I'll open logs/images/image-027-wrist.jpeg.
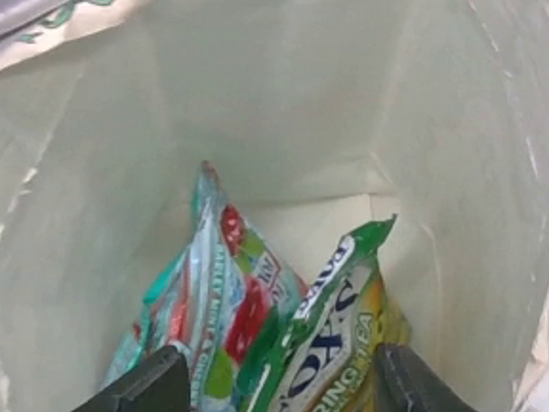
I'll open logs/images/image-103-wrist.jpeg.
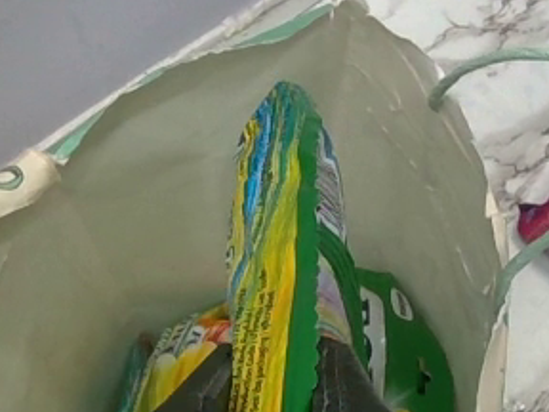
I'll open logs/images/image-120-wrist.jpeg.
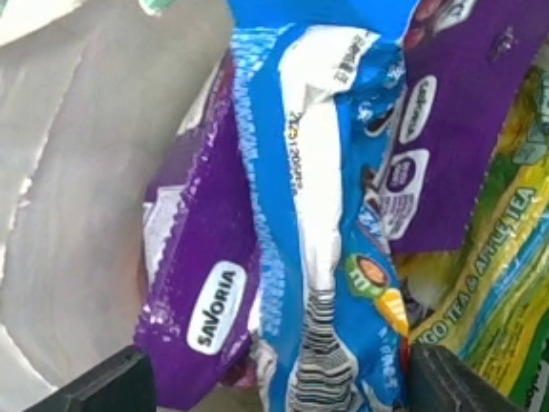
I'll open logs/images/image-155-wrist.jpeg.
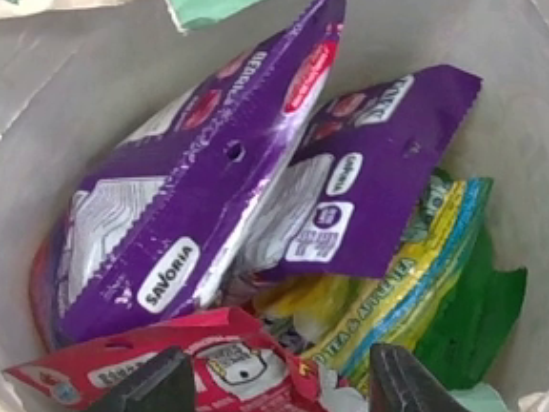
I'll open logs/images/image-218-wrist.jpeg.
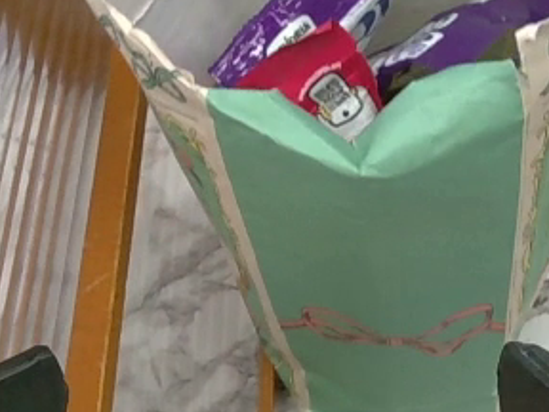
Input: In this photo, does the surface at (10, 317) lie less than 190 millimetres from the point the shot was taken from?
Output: no
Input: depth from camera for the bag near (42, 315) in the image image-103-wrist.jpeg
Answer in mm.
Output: 290
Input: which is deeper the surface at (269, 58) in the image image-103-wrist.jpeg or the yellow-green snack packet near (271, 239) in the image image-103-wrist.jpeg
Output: surface at (269, 58) in the image image-103-wrist.jpeg
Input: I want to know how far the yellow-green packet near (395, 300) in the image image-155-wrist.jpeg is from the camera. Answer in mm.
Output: 260
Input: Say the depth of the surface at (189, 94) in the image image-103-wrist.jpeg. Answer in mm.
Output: 262
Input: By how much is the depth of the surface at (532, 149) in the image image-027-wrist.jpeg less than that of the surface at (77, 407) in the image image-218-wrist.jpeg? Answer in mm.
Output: 55
